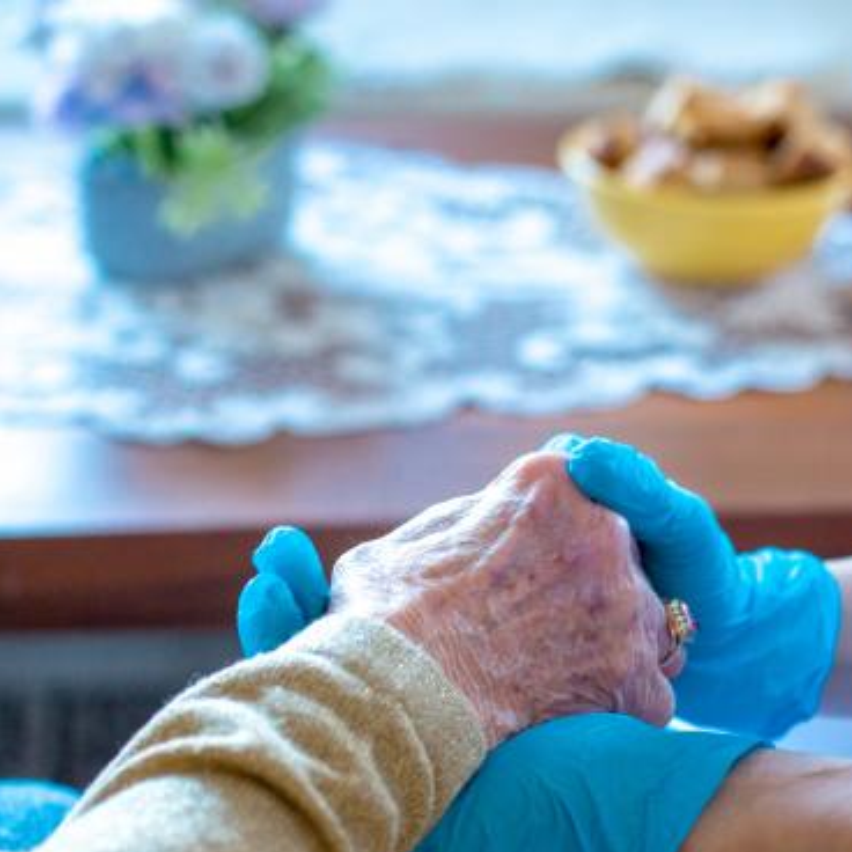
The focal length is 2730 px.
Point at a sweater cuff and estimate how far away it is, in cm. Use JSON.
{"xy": [406, 688], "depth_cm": 100.8}
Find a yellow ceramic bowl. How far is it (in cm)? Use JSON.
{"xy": [709, 218], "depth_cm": 156.0}
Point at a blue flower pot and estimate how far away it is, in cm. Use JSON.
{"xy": [156, 241], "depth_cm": 156.5}
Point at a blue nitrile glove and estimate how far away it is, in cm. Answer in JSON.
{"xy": [582, 820], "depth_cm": 103.8}
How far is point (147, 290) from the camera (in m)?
1.578
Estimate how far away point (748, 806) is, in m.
1.037
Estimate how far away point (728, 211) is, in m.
1.557
